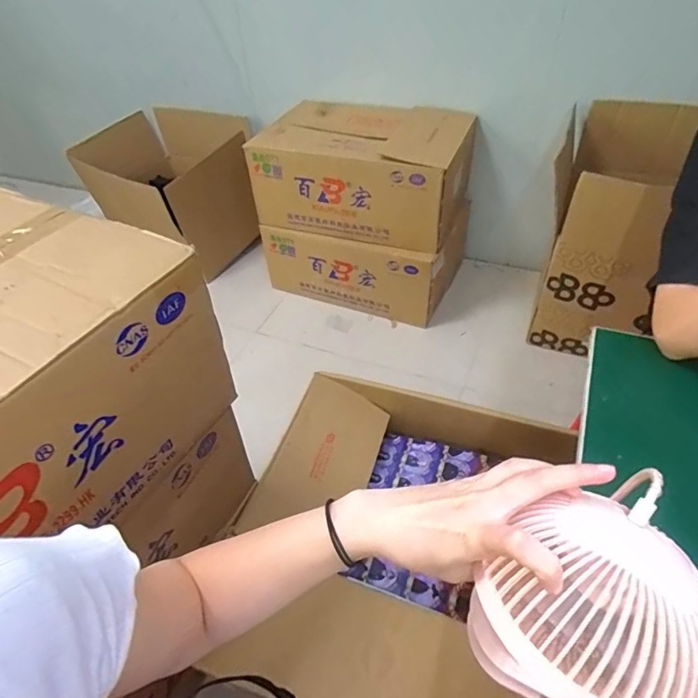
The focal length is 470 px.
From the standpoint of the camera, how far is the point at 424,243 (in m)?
1.491

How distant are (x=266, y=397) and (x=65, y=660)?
1.555 metres

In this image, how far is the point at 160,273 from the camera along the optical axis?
1.828 ft

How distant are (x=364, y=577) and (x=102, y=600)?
0.836 m

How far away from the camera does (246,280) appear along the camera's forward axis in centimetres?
192.5

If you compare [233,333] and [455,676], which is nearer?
[455,676]

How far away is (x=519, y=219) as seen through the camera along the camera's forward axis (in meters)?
1.851

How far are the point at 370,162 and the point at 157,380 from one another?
40.80 inches

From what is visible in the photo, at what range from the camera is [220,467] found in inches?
33.57

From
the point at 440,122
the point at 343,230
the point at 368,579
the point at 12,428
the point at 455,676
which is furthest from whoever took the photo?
the point at 343,230

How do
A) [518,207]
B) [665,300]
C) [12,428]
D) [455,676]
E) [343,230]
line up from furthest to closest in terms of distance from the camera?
[518,207], [343,230], [455,676], [665,300], [12,428]

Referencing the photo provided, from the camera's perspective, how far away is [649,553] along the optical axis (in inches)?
11.52

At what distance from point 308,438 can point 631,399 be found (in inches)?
27.39

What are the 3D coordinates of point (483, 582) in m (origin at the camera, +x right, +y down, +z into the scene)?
(0.091, 0.158, 0.319)

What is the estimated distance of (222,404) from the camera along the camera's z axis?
0.743 metres

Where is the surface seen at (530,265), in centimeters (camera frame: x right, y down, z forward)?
(77.0, -35.5, 199.8)

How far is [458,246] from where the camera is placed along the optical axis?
5.779 ft

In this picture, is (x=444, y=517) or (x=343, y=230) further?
(x=343, y=230)

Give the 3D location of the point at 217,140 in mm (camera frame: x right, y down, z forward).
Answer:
(-664, -1051, 2367)

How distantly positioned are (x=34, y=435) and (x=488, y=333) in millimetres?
1416

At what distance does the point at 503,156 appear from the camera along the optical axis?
1.723 metres

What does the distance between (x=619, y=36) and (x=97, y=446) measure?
5.741 feet

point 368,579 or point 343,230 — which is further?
point 343,230
